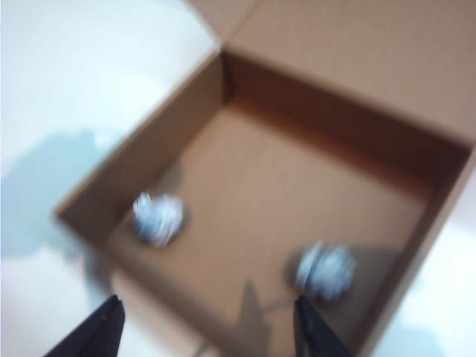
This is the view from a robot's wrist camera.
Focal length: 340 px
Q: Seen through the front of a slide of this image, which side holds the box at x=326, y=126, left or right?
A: Right.
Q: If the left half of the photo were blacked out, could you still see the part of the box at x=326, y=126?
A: Yes.
